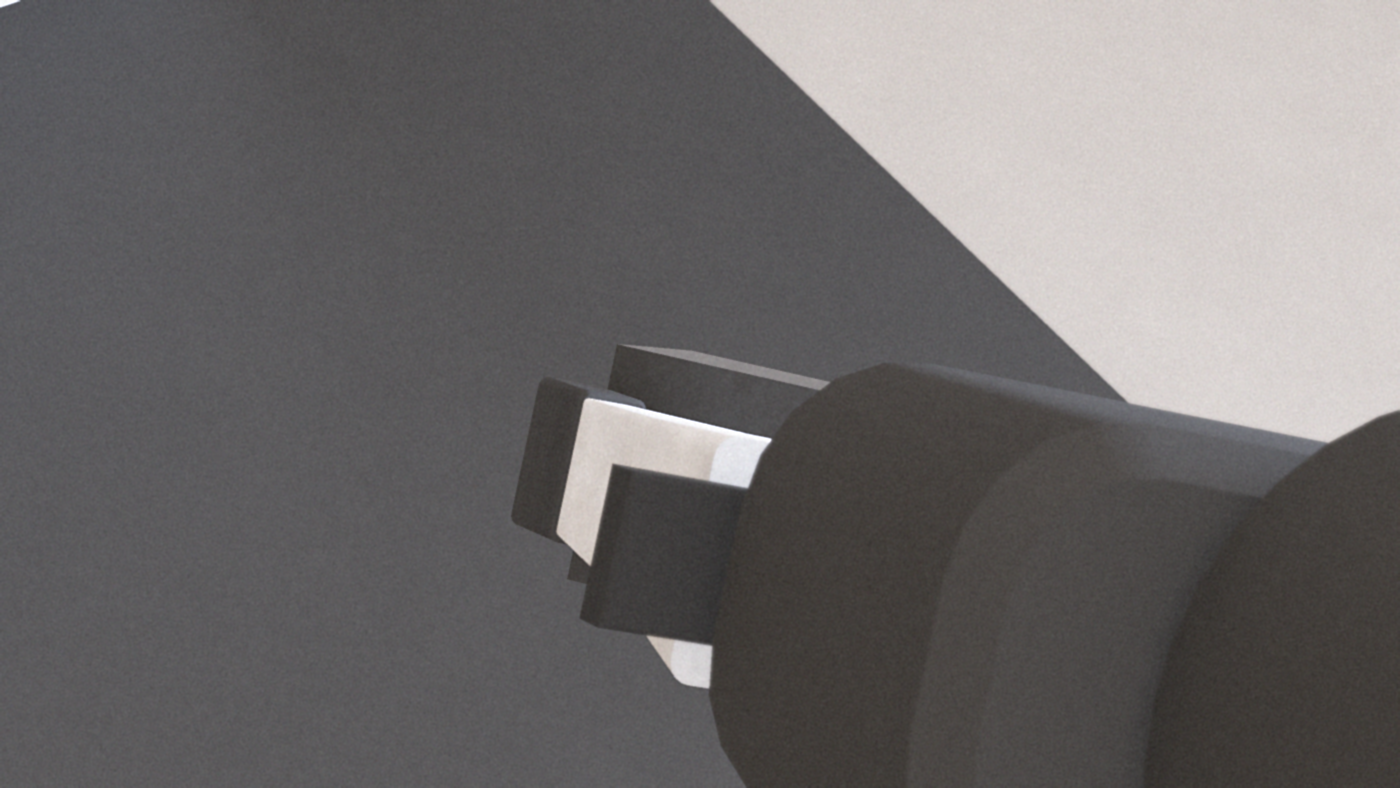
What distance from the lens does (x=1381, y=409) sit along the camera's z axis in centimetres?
225.1

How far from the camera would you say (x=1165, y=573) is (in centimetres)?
37.9

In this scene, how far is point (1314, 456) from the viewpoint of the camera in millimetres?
380

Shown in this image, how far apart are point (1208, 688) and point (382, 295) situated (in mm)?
660

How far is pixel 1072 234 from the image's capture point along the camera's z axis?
7.624 feet

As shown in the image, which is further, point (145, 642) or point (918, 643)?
point (145, 642)

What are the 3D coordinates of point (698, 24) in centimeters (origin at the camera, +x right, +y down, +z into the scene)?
(0.0, -9.7, 110.6)

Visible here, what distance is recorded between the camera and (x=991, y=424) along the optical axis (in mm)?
387

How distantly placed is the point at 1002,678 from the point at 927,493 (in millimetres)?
20

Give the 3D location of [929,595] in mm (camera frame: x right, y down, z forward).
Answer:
(21, 18, 377)

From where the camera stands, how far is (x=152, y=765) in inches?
35.50

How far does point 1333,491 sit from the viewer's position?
1.220ft

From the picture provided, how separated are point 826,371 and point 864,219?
5.8cm

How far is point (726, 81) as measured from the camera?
1090 mm

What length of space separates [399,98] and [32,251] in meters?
0.11

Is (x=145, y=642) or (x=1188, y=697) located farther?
(x=145, y=642)

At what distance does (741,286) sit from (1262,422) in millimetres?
1234

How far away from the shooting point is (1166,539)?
0.38 m

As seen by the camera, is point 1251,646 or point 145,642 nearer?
point 1251,646

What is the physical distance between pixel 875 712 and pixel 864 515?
0.02 m

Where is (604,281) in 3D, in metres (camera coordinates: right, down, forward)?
(-0.023, -0.028, 1.029)
